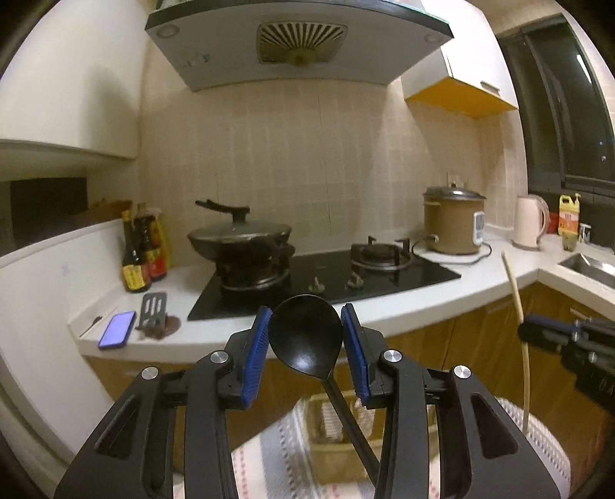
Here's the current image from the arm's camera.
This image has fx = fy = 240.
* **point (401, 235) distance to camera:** 1.032 m
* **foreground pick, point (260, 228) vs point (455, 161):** point (260, 228)
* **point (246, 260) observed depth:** 0.627 m
